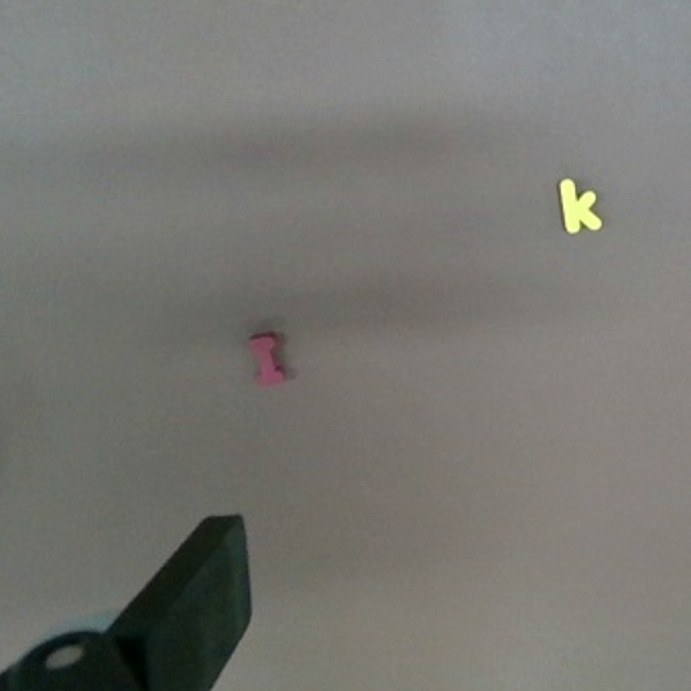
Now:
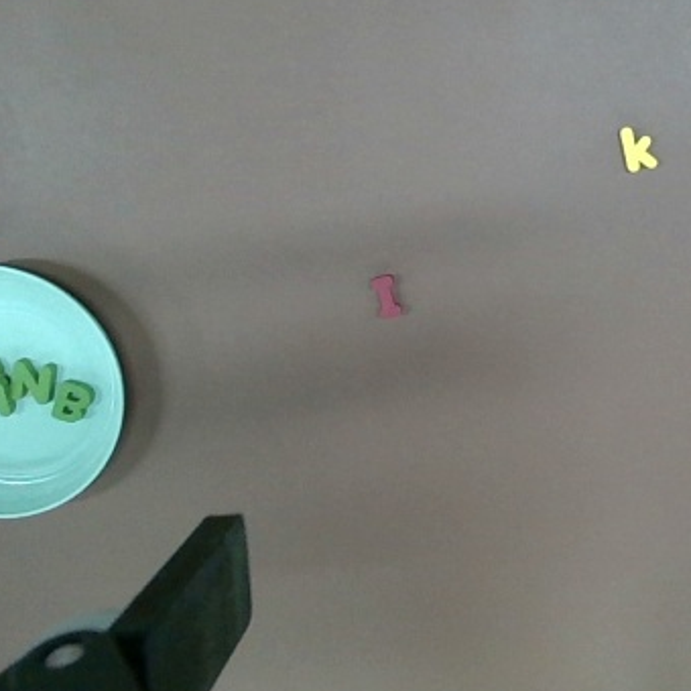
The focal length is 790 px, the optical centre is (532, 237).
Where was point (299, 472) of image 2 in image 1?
[155, 553]
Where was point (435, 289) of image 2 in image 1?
[327, 354]
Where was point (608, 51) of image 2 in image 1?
[553, 86]
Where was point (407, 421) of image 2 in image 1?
[286, 502]
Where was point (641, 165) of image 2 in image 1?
[582, 225]
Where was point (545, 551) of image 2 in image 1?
[442, 650]
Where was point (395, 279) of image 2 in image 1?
[278, 339]
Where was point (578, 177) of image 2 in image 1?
[506, 234]
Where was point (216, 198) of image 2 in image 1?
[57, 229]
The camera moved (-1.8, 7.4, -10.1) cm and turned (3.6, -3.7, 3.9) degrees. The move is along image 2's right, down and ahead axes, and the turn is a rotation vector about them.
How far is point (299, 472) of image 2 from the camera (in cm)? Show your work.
In image 1: (155, 553)
Lens distortion: small
Without the rotation = (155, 553) rotated by (-3.6, 3.7, -3.9) degrees = (230, 626)
Shift in y = 626 - 472 = 154 px
Pixels from centre = 626 - 237 = 389 px
Depth = (focal length * move down - pixels from centre * move ahead) / shift = (790 * 7.4 - 389 * (-10.1)) / 154 = (5846 - (-3928.9)) / 154 = 9774.9 / 154 = 63.5 cm
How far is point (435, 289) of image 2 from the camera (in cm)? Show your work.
In image 1: (327, 354)
Lens distortion: small
Without the rotation = (327, 354) rotated by (-3.6, 3.7, -3.9) degrees = (389, 415)
Shift in y = 415 - 289 = 126 px
Pixels from centre = 415 - 237 = 178 px
Depth = (focal length * move down - pixels from centre * move ahead) / shift = (790 * 7.4 - 178 * (-10.1)) / 126 = (5846 - (-1797.8)) / 126 = 7643.8 / 126 = 60.7 cm
